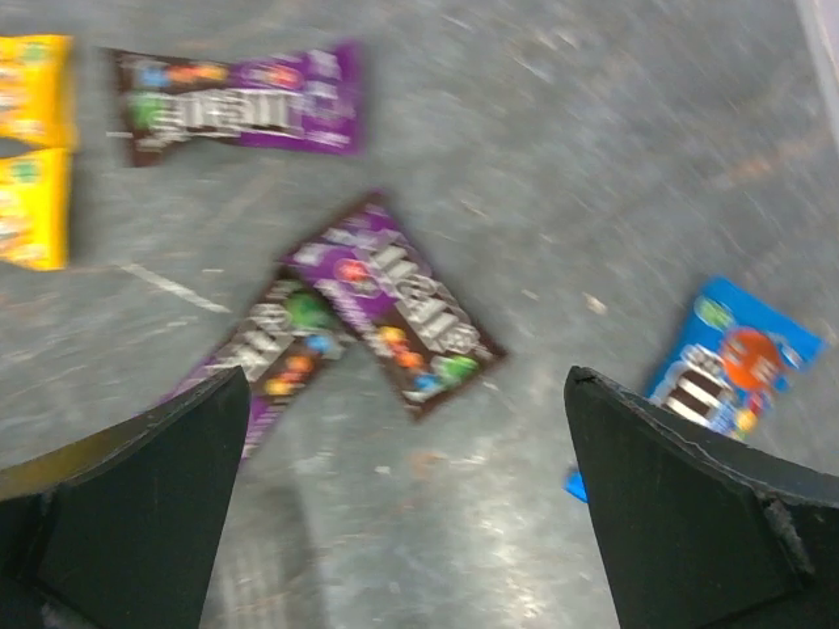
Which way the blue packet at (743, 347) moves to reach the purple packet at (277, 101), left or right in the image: left.
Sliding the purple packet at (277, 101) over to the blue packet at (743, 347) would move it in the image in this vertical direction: down.
